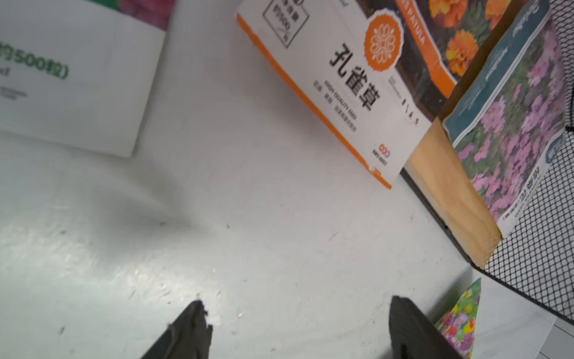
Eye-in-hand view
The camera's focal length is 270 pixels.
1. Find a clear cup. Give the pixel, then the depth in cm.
I can't answer that: there isn't a clear cup in the photo.
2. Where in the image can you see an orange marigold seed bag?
x=375, y=41
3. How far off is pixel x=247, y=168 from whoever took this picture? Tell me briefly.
Somewhere near 12.0 centimeters.
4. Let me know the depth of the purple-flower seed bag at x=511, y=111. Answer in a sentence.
I'd estimate 17.8 centimeters.
